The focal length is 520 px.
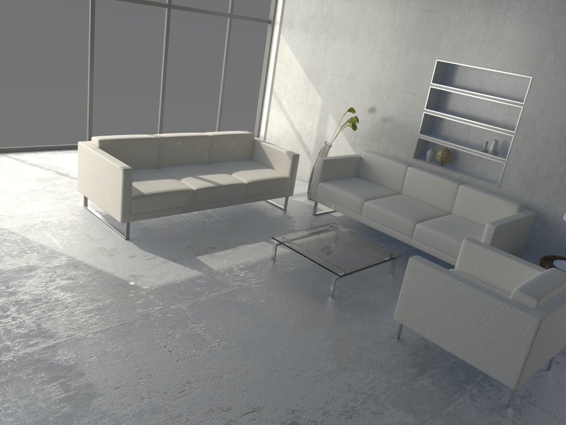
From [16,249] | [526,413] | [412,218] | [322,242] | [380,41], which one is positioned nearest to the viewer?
[526,413]

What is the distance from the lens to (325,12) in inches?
231

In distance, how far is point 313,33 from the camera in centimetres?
604

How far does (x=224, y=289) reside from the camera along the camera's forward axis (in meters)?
3.62

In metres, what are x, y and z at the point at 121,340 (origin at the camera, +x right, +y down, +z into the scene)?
(-0.90, 0.72, 2.91)

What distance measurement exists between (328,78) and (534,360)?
158 inches

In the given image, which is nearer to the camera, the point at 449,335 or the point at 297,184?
the point at 449,335

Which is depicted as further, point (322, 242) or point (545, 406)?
point (322, 242)

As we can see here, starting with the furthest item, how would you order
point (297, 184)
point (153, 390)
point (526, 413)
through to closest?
point (297, 184)
point (526, 413)
point (153, 390)

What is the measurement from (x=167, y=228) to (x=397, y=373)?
2337 millimetres

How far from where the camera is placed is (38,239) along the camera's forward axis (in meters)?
3.90

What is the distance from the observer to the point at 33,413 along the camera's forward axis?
233 cm

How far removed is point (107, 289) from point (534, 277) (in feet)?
8.58

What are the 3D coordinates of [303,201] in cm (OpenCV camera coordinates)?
(22, -12, 568)

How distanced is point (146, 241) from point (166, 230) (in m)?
0.29

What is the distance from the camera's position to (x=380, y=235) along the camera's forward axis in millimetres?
5062

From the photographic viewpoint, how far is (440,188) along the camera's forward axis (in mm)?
4866

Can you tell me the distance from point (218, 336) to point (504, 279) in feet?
6.16

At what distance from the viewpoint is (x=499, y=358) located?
278cm

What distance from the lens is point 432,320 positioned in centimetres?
305

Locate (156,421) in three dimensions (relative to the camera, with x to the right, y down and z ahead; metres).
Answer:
(-0.58, 0.96, 2.39)

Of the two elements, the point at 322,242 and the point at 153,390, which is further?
the point at 322,242

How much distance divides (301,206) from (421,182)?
1258 millimetres
